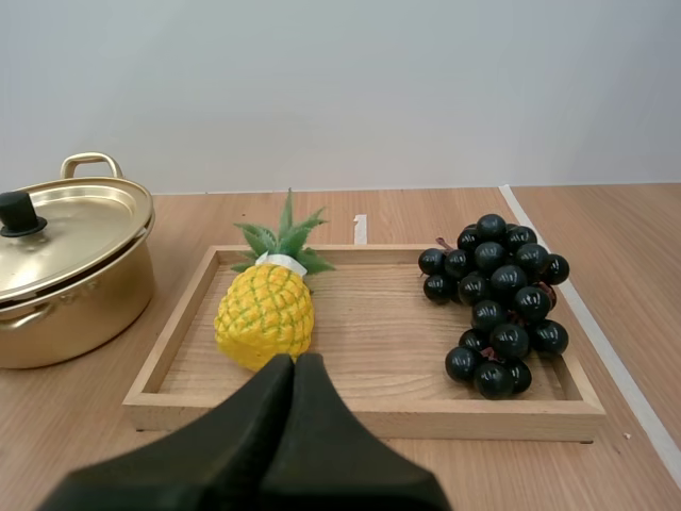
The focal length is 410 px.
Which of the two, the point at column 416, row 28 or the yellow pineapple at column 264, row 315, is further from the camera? The point at column 416, row 28.
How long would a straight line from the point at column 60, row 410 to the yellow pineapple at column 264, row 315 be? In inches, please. 6.0 in.
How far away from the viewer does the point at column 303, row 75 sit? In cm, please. 41.4 cm.
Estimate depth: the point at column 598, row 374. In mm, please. 261 mm.
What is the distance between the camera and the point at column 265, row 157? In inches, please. 18.5 in.
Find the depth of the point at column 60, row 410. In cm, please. 25.7 cm.
